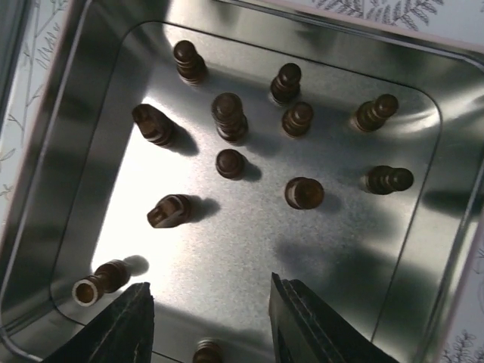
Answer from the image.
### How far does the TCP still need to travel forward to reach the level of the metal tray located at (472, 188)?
It's 0.05 metres.

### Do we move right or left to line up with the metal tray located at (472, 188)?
Right for the metal tray located at (472, 188).

